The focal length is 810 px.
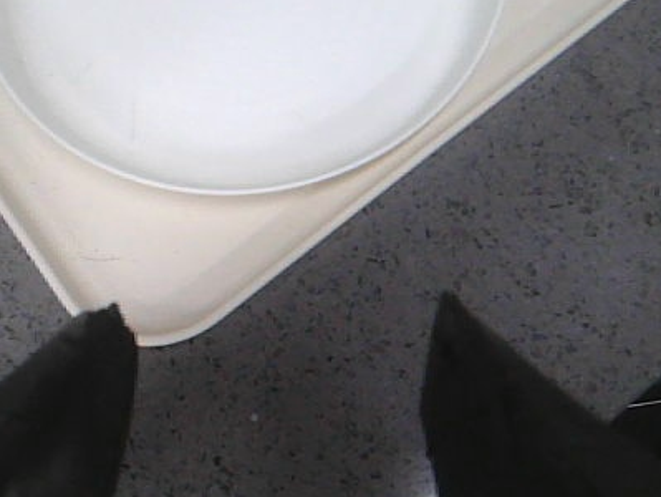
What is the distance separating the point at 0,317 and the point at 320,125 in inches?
4.83

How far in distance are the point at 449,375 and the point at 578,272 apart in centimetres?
16.4

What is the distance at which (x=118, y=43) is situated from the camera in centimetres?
28.4

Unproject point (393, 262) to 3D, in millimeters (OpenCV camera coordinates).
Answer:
(20, 4, 264)

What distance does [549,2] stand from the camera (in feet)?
0.945

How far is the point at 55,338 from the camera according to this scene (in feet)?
0.343

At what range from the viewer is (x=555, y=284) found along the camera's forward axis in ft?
0.860

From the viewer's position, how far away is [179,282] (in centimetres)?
26.2

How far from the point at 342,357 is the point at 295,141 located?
7.3cm

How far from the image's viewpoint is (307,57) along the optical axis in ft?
0.924

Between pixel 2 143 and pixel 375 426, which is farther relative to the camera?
pixel 2 143

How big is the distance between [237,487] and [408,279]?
0.269 ft

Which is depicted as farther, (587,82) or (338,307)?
(587,82)

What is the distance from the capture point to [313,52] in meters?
0.282

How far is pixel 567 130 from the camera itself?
0.277m

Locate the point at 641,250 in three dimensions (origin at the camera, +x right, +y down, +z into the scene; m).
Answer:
(0.098, 0.000, 0.265)

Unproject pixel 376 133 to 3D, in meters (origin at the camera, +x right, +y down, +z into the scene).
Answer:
(0.015, -0.038, 0.270)

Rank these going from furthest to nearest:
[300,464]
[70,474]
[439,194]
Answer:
[439,194] → [300,464] → [70,474]

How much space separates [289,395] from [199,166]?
80 mm

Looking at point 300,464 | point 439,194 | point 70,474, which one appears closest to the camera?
point 70,474

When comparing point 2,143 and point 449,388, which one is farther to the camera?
point 2,143

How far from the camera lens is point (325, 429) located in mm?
251

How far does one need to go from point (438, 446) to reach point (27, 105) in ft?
0.658
